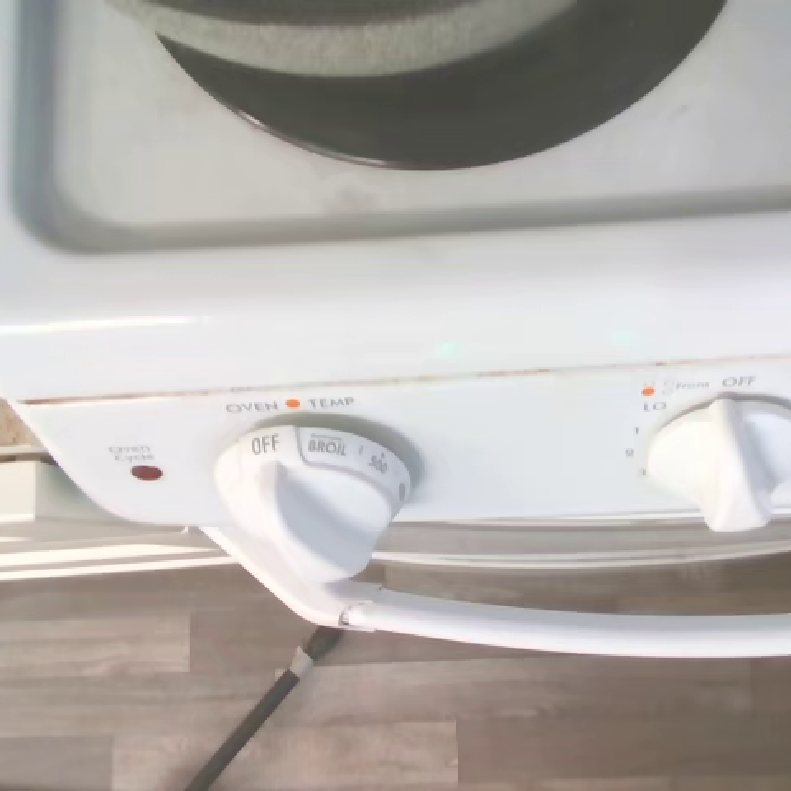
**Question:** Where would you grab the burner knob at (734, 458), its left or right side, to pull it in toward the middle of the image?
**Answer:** Left

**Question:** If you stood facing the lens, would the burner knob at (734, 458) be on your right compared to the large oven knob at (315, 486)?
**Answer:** No

